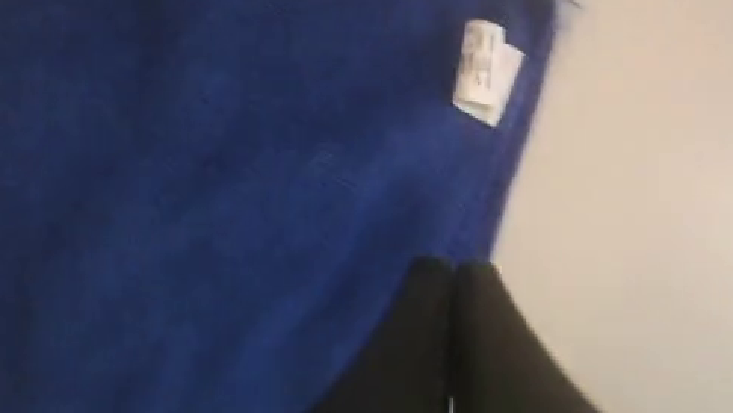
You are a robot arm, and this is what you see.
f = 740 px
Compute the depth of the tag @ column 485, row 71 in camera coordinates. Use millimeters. 229 millimeters.
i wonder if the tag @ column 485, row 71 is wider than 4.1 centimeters No.
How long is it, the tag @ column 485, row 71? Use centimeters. 3 centimeters.
